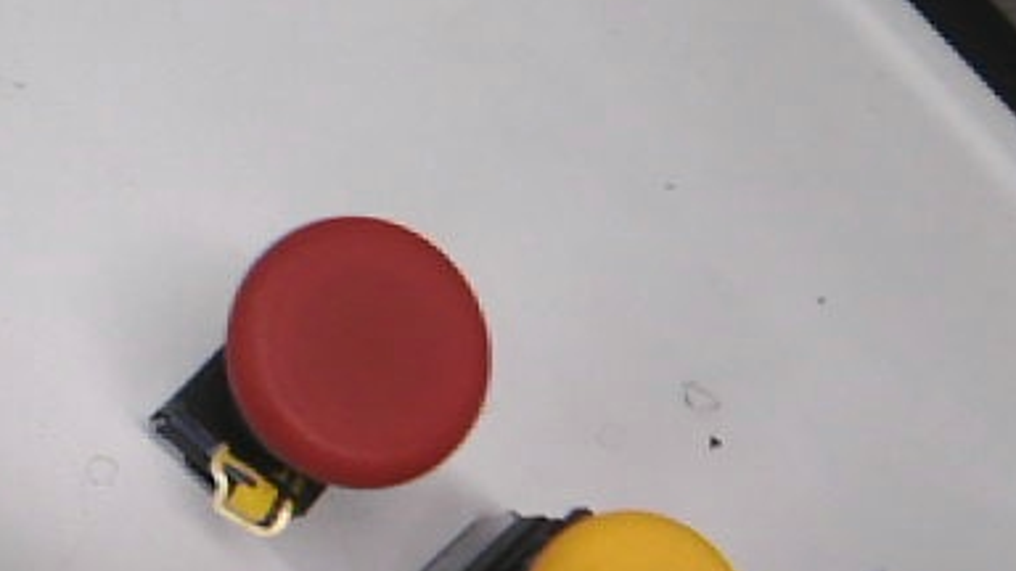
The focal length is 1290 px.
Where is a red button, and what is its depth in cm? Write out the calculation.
Position in the image: (358, 344)
Edges: (247, 278), (470, 426)
Span in the image = √((470 - 247)² + (426 - 278)²) = 268 px
Physical span ≈ 3.7 cm
Distance = focal length · physical span / span in the image = 1290 · 3.7 / 268 = 17.8 cm
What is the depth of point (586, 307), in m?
0.278
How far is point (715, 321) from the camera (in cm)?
28.8
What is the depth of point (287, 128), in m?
0.262
